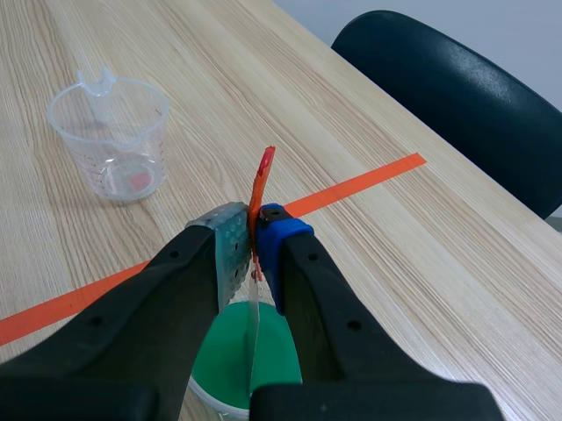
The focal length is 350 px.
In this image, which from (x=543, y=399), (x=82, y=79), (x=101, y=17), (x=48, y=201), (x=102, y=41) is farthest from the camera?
(x=101, y=17)

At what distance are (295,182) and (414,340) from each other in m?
0.20

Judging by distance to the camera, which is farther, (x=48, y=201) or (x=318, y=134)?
(x=318, y=134)

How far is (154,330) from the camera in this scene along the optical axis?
2.87 inches

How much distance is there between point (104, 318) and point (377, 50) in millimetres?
604

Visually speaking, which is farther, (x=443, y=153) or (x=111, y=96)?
(x=443, y=153)

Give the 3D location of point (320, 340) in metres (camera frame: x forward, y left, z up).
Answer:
(0.068, -0.007, -0.026)

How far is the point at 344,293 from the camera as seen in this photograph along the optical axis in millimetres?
75

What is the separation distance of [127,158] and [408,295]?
0.27 meters

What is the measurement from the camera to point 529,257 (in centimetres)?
36.7

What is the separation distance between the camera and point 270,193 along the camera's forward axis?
36.8 cm

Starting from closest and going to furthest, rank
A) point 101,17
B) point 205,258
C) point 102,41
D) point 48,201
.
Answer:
point 205,258
point 48,201
point 102,41
point 101,17

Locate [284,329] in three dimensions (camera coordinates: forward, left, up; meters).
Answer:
(0.250, 0.002, -0.088)

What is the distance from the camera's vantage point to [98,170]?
11.19 inches

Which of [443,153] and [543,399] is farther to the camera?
[443,153]

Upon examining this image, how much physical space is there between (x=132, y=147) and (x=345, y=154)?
251mm

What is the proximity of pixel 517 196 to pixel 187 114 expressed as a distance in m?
0.44

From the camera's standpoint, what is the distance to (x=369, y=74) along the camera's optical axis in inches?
22.63

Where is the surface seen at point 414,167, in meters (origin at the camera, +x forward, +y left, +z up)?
(0.433, -0.162, 0.053)

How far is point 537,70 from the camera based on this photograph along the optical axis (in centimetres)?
91.3

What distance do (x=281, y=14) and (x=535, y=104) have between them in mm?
467

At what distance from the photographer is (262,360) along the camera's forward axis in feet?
0.77

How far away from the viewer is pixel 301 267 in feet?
0.28
